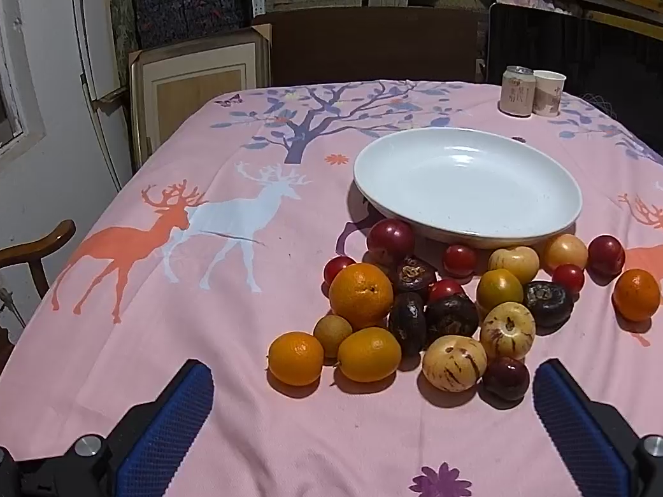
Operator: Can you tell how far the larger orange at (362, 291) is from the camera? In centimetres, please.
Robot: 27.2
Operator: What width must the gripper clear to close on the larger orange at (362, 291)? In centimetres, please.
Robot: 4.5
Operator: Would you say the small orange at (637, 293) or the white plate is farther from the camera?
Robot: white plate
